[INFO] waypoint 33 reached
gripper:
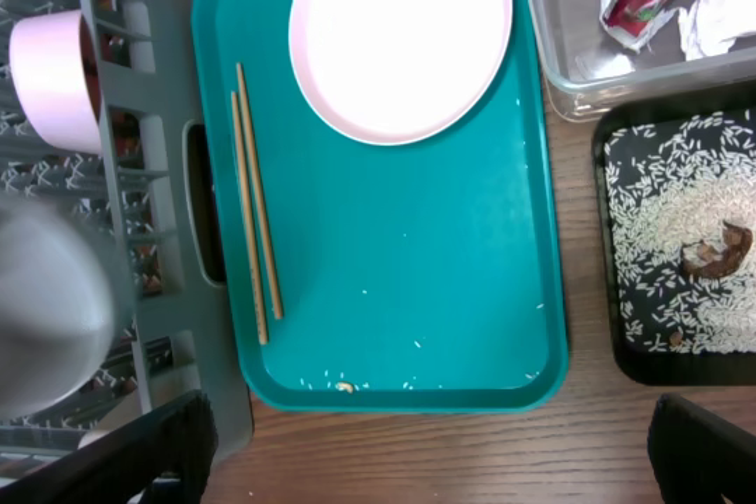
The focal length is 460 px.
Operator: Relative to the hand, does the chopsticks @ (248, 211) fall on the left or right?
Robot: left
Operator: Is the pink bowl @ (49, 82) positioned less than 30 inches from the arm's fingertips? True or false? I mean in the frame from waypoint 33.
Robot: true
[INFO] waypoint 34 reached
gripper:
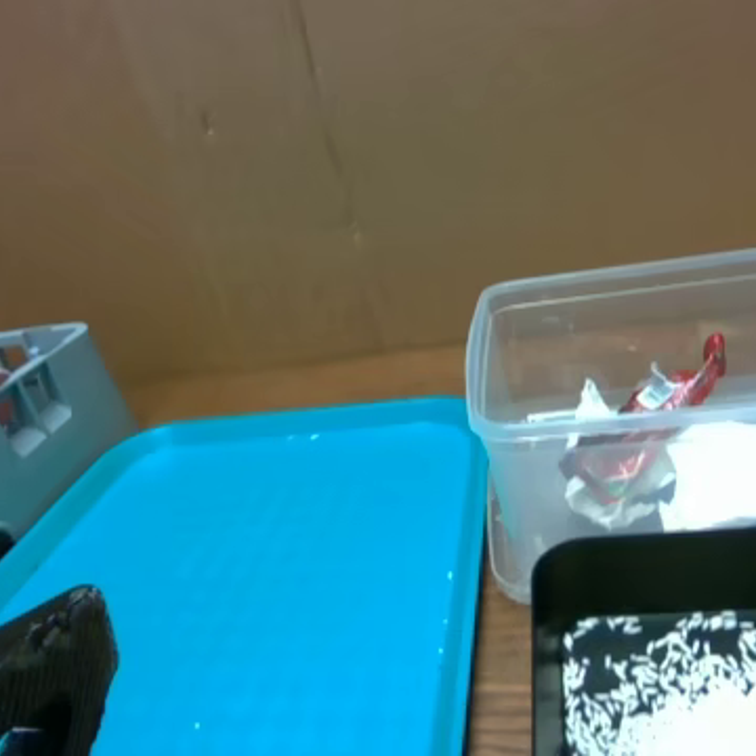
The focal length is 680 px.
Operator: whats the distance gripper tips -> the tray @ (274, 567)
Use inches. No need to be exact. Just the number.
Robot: 12
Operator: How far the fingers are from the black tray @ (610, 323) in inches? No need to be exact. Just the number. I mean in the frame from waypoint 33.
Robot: 11
